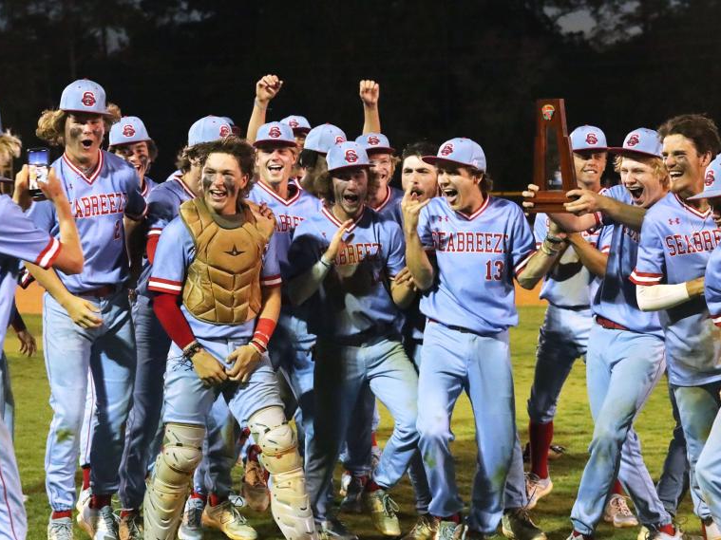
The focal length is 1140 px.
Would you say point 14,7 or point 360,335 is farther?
point 14,7

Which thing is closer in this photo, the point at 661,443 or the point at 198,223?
the point at 198,223

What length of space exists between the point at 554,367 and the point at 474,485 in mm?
1588

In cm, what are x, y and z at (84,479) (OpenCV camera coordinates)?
(-166, 126, 680)

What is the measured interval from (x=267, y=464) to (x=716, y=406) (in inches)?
90.8

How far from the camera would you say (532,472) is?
758 cm

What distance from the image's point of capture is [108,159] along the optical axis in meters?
6.57

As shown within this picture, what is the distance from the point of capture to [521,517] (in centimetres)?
644

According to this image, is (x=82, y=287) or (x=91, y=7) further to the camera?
(x=91, y=7)

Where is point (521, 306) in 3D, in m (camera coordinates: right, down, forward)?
(2.63, 0.59, 18.63)

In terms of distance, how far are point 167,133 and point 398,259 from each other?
3255 cm

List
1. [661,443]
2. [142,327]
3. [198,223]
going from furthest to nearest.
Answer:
[661,443] → [142,327] → [198,223]

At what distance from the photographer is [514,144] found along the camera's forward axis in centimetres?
3599

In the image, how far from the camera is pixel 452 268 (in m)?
6.24

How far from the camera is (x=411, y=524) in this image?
6.86 m

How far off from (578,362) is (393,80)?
25.1 meters

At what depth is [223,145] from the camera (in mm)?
5716

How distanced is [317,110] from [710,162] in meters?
31.2

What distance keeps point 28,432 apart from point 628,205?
5.55 meters

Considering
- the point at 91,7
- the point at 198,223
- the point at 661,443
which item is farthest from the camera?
the point at 91,7

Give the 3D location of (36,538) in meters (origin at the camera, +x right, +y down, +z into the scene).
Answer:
(-1.83, 1.52, 6.37)

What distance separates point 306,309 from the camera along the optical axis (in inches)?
262

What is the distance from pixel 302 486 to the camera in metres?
5.41
